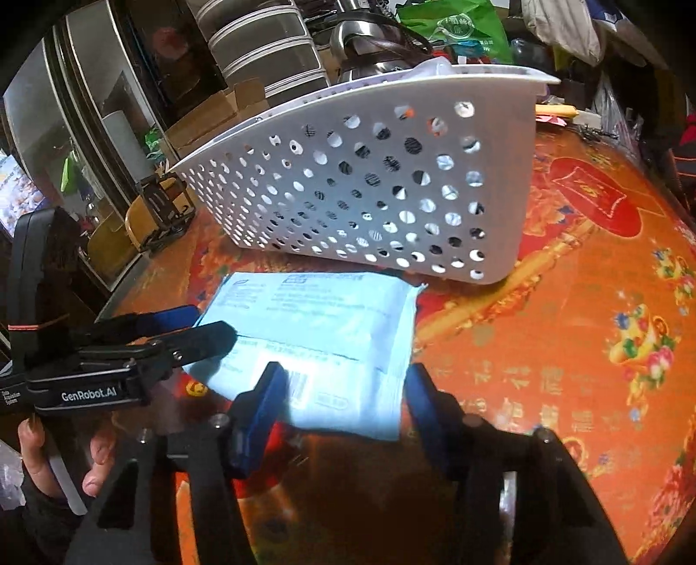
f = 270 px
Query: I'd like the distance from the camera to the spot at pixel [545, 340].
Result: approximately 11.6 centimeters
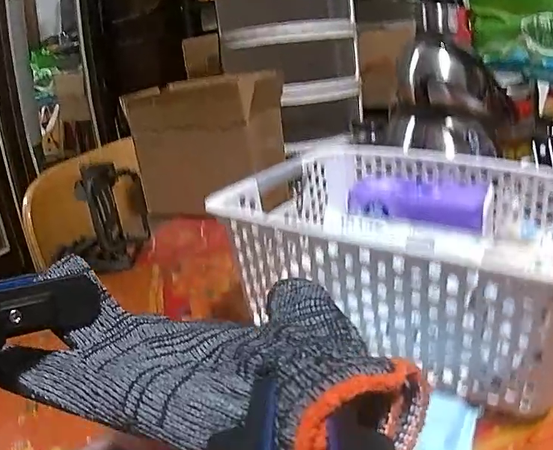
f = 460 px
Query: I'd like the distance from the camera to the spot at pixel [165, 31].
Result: approximately 130.4 centimeters
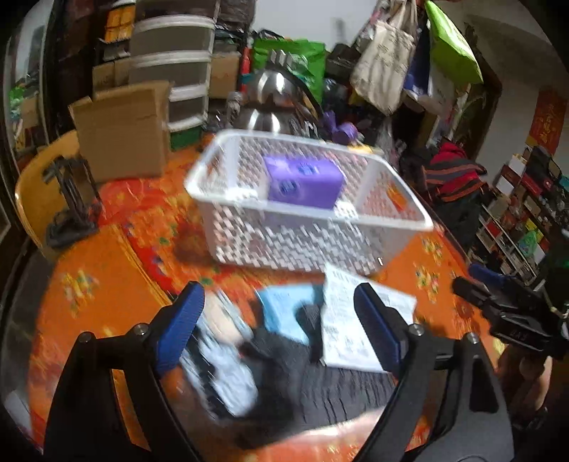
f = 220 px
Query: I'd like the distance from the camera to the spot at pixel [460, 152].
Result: approximately 68.4 centimeters
